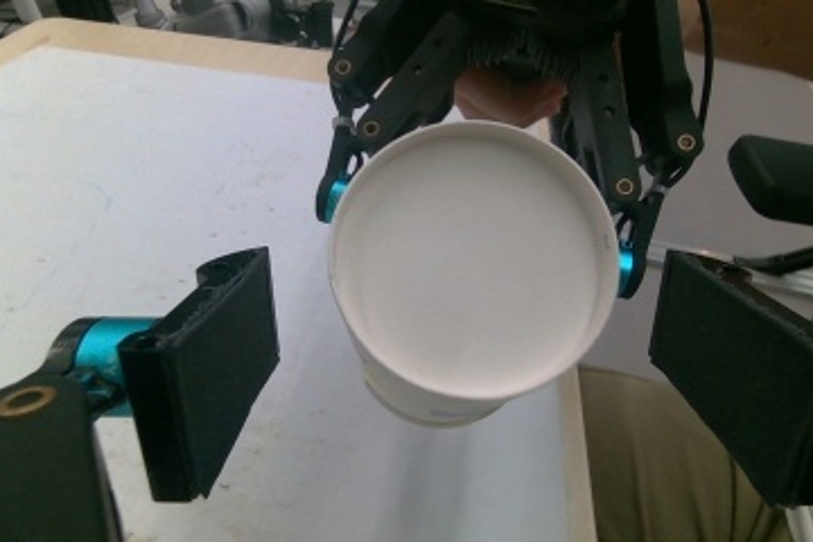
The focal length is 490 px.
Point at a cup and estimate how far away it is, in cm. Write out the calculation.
Position in the image: (475, 251)
Opposite edges: (406, 136), (532, 388)
Apparent span = sqrt((532 - 406)^2 + (388 - 136)^2) = 282 px
Physical span: about 5.5 cm
Depth = focal length * physical span / apparent span = 490 * 5.5 / 282 = 9.6 cm
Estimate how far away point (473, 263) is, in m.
0.094
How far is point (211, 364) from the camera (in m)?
0.076
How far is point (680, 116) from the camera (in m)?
0.146
